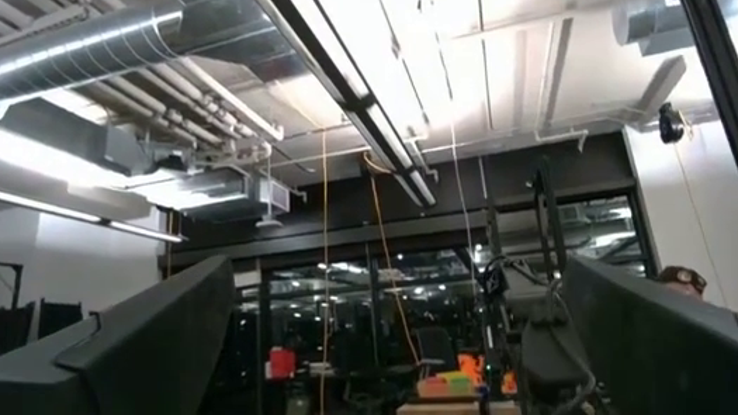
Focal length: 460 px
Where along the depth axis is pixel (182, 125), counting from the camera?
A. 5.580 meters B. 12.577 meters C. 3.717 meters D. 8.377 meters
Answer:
C
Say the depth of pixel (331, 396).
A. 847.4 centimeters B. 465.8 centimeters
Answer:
B
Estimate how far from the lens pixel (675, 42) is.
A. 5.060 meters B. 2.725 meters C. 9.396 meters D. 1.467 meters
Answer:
B
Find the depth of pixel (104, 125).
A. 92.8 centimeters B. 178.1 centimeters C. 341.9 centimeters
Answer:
C
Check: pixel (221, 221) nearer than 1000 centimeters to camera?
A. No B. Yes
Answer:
B
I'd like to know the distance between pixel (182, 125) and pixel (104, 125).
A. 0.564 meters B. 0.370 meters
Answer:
A
